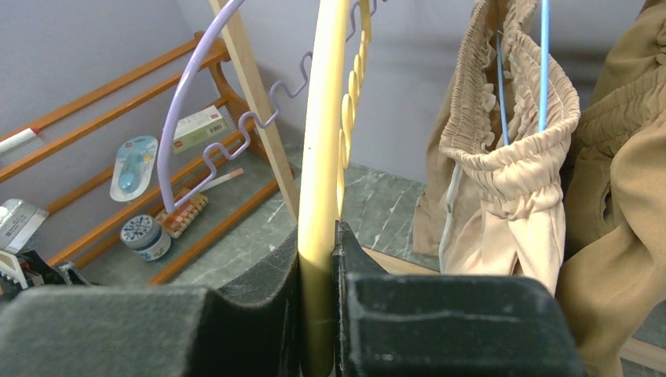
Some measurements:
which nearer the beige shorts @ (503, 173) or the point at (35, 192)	the beige shorts @ (503, 173)
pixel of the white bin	white bin not found
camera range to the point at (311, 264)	10.0 cm
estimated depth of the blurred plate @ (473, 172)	blurred plate not visible
